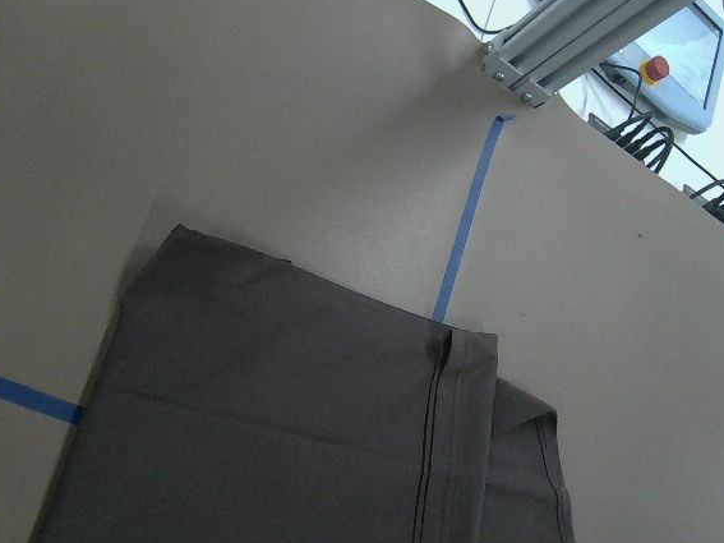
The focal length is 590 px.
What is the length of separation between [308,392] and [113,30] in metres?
0.264

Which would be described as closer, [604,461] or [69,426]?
[69,426]

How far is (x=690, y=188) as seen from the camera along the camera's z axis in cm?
78.6

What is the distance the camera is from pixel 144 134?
14.94 inches

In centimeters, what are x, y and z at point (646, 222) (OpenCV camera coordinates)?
(28.2, -4.8, 58.3)

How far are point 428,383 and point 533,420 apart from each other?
0.324 feet

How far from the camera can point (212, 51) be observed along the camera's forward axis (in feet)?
1.354

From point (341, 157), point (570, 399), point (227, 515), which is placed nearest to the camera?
point (227, 515)

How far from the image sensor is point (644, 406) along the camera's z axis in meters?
0.526

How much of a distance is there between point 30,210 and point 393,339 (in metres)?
0.243

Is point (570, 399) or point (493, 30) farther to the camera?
point (493, 30)

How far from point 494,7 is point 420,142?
0.329 m

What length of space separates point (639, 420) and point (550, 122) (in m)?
0.282

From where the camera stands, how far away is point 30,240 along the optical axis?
1.105ft

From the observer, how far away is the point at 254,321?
38.3 centimetres

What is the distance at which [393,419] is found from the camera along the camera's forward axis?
412mm

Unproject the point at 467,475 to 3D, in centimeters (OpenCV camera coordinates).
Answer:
(7.7, 14.9, 42.9)

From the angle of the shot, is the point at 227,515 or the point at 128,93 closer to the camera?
the point at 227,515

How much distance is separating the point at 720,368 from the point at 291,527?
18.33 inches

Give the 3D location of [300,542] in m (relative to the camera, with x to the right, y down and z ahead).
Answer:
(-0.038, 0.168, 0.366)

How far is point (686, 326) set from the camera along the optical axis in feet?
1.893

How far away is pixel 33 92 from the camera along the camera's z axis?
35.5 cm

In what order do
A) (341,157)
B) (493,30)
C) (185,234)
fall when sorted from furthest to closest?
(493,30) > (341,157) > (185,234)
